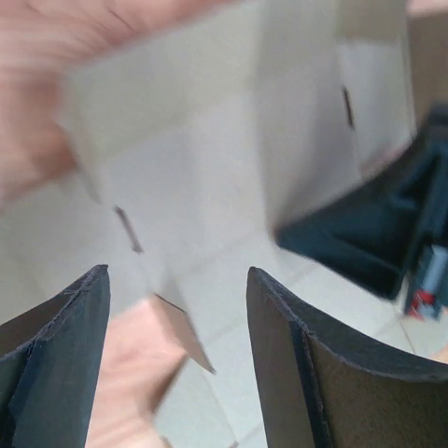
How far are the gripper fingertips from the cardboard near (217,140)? 4.8 inches from the fingertips.
